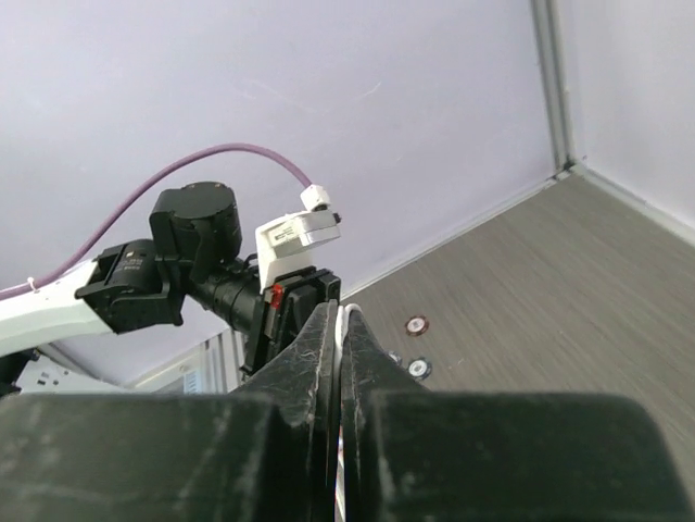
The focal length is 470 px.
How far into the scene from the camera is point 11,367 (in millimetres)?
512

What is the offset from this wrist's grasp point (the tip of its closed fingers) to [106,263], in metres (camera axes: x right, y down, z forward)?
(-0.228, -0.015, 0.299)

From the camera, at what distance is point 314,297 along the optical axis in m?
0.377

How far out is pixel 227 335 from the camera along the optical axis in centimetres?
94.2

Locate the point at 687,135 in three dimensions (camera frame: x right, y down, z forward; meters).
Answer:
(0.455, -0.168, 0.621)

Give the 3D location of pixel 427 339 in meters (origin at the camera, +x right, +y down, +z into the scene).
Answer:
(0.125, 0.124, 0.737)

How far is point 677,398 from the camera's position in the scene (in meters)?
0.534

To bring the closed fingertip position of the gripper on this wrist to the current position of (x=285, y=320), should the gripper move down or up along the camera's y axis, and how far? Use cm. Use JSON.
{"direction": "down", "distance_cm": 2.9}

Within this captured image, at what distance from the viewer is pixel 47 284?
0.457m

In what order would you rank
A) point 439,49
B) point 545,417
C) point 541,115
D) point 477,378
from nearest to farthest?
1. point 545,417
2. point 477,378
3. point 439,49
4. point 541,115

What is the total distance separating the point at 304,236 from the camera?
0.351 metres

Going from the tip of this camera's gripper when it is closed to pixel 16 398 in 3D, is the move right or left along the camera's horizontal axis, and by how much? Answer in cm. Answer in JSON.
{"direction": "left", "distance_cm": 2.2}

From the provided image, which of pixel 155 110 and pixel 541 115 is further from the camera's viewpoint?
pixel 541 115

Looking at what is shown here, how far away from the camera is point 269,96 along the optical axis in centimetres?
72.0

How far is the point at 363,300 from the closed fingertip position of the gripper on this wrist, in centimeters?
71.3

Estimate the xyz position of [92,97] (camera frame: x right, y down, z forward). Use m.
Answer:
(-0.359, -0.230, 0.658)

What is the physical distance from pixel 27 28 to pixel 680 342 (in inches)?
35.96

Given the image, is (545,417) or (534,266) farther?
(534,266)

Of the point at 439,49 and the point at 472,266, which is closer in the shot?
the point at 439,49

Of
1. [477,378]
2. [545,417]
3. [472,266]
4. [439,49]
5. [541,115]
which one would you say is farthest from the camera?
[541,115]

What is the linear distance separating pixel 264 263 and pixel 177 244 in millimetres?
90

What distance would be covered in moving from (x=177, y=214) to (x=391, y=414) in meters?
0.373

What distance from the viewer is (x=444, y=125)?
0.825m

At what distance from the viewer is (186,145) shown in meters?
0.728

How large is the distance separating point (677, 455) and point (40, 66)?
0.902m

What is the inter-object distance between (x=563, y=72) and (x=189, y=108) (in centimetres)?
62.1

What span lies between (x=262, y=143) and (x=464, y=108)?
35.4 cm
